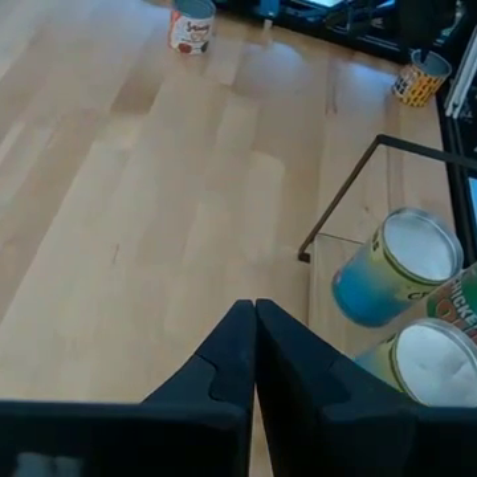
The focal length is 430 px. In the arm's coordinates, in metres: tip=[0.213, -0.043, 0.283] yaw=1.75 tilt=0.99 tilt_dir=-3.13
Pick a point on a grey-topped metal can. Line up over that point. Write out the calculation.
Grey-topped metal can: at (406, 263)
Spot straight below the gripper: (135, 475)
Offset right in the image ≈ 0.176 m
Offset up in the image ≈ 0.130 m
Image right, in the arm's axes = (cos(yaw), sin(yaw)) = (cos(1.75), sin(1.75)) = (-0.178, 0.984)
Image up, in the arm's axes = (-sin(yaw), cos(yaw)) = (-0.984, -0.178)
Move = offset right × image right + offset up × image up = 0.176 × (-0.178, 0.984) + 0.130 × (-0.984, -0.178) = (-0.159, 0.150) m
Goal = tip + move = (0.213, -0.043) + (-0.159, 0.150) = (0.054, 0.107) m
Length of the move = √((-0.159)² + 0.150²) = 0.219 m
Already lined up (within 0.02 m)? 0.219 ≥ 0.02, so no
